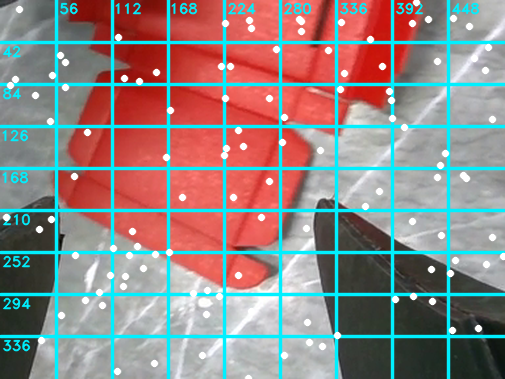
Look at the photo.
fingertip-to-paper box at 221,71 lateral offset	0.015 metres to the right
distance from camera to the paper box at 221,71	0.324 metres
